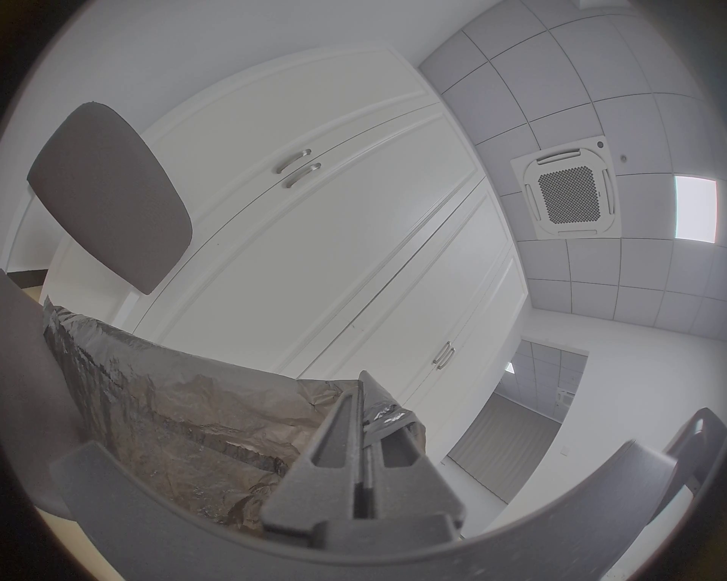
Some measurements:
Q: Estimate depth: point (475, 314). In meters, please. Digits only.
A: 0.768
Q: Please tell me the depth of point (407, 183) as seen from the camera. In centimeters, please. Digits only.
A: 56.1
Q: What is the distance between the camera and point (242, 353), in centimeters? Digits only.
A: 42.3
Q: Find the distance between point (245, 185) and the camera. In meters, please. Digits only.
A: 0.385
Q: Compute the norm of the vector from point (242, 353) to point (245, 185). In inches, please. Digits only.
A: 16.0
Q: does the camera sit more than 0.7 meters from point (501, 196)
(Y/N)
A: Y
